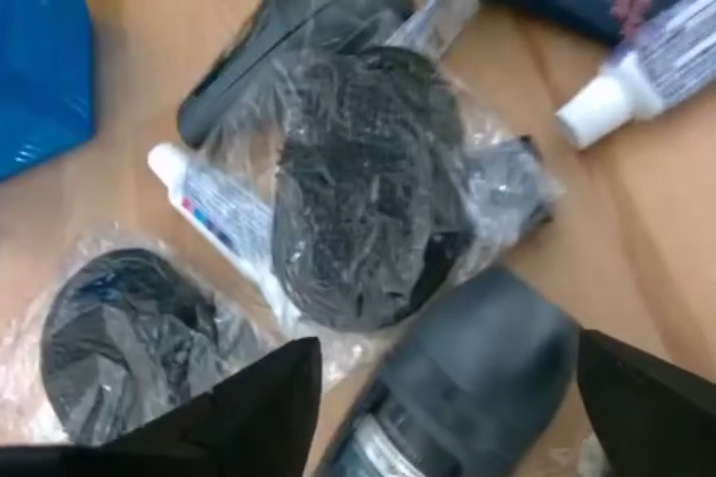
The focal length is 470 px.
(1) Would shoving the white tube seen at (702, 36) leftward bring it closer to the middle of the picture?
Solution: Yes
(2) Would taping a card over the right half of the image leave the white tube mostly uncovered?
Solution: No
